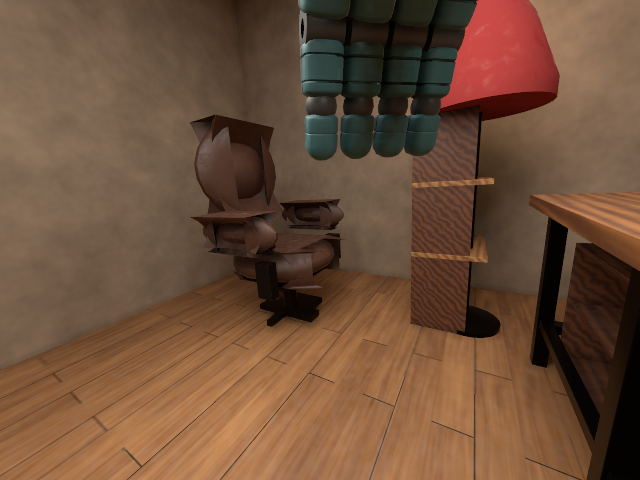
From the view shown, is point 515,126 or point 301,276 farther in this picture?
point 515,126

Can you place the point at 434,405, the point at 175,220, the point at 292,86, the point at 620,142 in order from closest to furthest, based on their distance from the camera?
the point at 434,405
the point at 620,142
the point at 175,220
the point at 292,86

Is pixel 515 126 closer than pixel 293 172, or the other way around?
pixel 515 126

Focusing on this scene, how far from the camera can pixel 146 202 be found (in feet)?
6.615

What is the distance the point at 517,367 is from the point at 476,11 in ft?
5.354

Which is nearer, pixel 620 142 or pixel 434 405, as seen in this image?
pixel 434 405

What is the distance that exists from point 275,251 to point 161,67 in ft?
6.236

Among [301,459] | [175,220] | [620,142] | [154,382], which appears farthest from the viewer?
[175,220]

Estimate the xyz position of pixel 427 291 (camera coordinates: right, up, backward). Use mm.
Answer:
(642, -308, -1498)

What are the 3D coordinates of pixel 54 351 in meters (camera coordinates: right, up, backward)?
(-1.659, -0.697, -1.567)

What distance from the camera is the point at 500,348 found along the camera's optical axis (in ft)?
4.335

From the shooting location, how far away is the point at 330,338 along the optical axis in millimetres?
1506

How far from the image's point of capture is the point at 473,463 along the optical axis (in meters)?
0.807

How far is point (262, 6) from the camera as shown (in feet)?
8.060

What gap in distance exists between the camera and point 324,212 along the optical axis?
190.1cm

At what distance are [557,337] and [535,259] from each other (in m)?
1.017

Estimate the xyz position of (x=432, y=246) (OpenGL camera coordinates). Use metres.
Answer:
(0.640, -0.037, -1.427)

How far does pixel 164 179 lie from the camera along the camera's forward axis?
2.124m

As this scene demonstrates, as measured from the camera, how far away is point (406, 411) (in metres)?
1.002

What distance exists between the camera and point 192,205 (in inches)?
92.47

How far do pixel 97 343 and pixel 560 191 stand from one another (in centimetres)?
318.5

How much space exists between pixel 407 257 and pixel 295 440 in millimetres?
1718

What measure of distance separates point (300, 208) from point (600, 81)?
2009 mm
